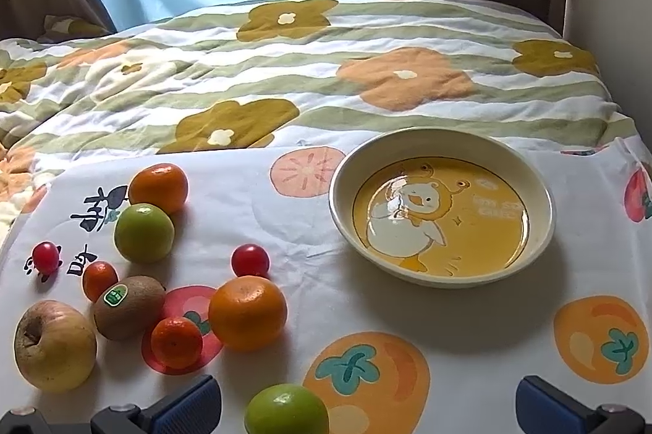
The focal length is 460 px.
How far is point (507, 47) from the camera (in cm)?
105.3
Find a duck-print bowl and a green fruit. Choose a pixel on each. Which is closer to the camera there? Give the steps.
Duck-print bowl: pixel (443, 207), depth ≈ 42.9 cm
Green fruit: pixel (285, 421), depth ≈ 26.7 cm
Comparison: 26.7 < 42.9
Closer: green fruit
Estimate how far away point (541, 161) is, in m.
0.483
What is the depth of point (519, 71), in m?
0.967
